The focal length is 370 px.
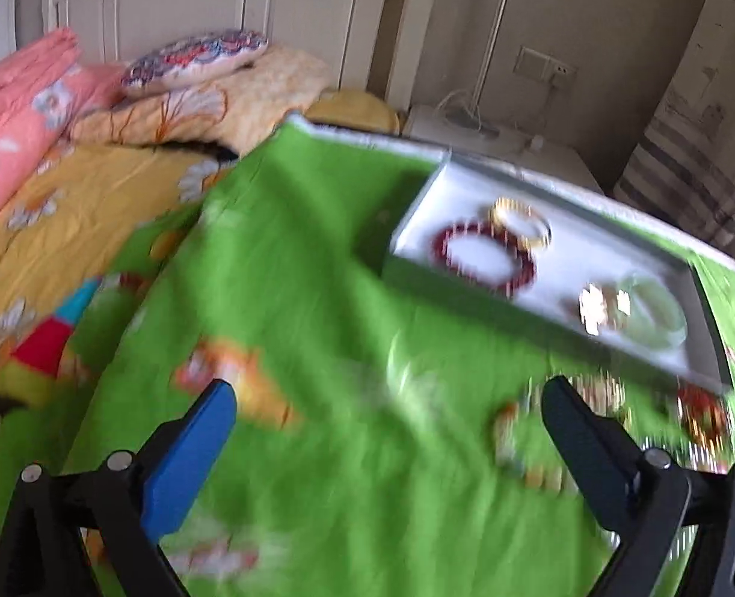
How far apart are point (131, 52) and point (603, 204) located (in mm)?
1431

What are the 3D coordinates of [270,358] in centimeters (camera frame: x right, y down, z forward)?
(-5.1, 3.2, 19.0)

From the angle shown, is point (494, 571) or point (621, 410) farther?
point (621, 410)

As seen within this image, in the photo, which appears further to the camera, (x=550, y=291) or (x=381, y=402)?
(x=550, y=291)

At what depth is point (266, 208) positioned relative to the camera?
10.71 inches

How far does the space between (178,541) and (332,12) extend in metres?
1.075

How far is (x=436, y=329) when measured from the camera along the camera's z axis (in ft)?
0.726

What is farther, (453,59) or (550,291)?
(453,59)

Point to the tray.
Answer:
[676,361]

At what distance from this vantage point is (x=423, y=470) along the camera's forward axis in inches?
6.35

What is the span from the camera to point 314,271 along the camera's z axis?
23.4cm

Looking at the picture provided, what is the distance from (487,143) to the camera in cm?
80.4

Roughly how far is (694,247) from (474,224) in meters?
0.394

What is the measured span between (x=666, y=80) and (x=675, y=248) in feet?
2.664

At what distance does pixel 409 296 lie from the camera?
9.16 inches

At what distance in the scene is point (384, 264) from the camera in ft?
0.735

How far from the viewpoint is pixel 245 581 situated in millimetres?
116

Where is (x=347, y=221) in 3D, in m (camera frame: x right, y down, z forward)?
(-0.015, -0.057, 0.272)
